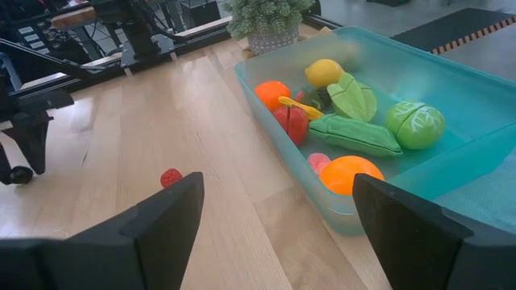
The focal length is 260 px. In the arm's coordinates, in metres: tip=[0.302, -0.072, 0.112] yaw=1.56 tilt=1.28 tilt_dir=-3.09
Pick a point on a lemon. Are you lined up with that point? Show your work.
Lemon: pixel (324, 72)
Spot straight below the gripper: below the picture
Error right in the picture ≈ 0.067 m
Error up in the picture ≈ 0.266 m
Picture right, in the arm's axes = (cos(yaw), sin(yaw)) = (cos(1.56), sin(1.56)) = (0.011, 1.000)
Picture up, in the arm's axes = (-sin(yaw), cos(yaw)) = (-1.000, 0.011)
Move = error right × picture right + error up × picture up = 0.067 × (0.011, 1.000) + 0.266 × (-1.000, 0.011) = (-0.265, 0.070) m
Target = tip + move = (0.302, -0.072) + (-0.265, 0.070) = (0.037, -0.002) m
Distance to move = √((-0.265)² + 0.070²) = 0.274 m
Lined up (within 0.02 m)? 0.274 ≥ 0.02, so no
